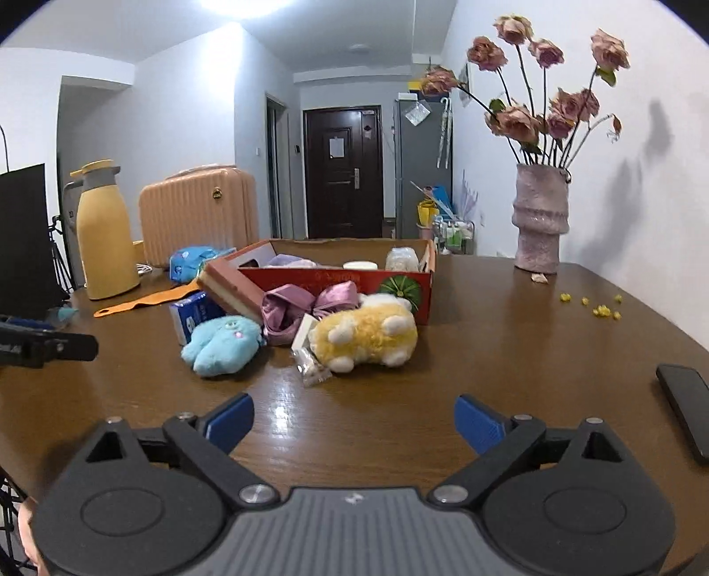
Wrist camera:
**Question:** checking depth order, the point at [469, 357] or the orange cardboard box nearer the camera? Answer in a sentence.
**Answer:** Pretty sure it's the point at [469, 357].

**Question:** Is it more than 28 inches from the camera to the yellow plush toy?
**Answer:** no

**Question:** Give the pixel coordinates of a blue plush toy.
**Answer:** [221, 343]

